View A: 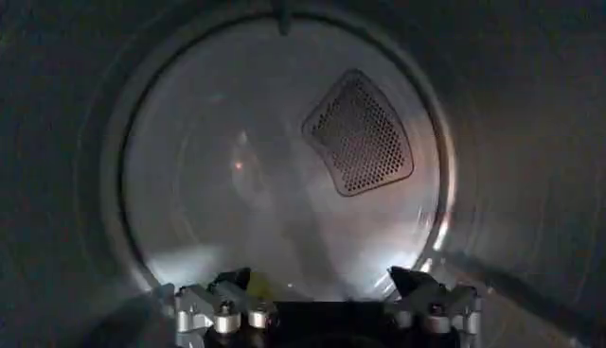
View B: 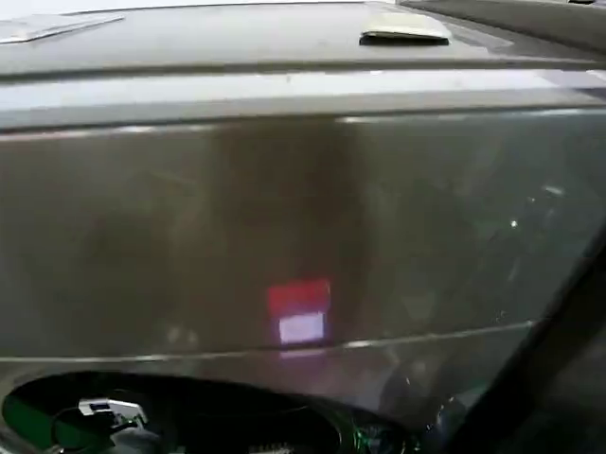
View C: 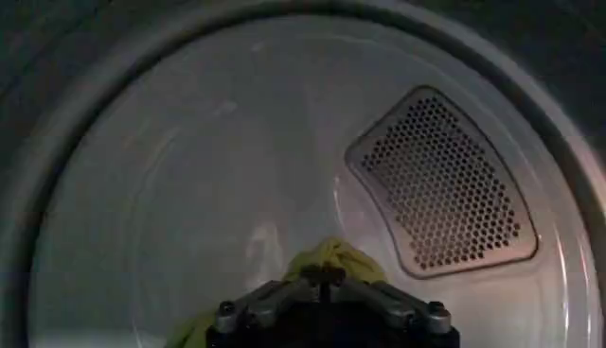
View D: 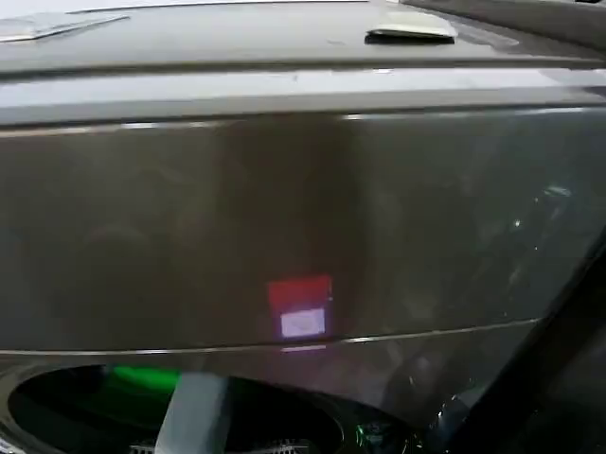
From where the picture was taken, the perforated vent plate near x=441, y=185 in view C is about 38.3cm away.
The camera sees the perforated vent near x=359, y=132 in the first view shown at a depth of 62.8cm.
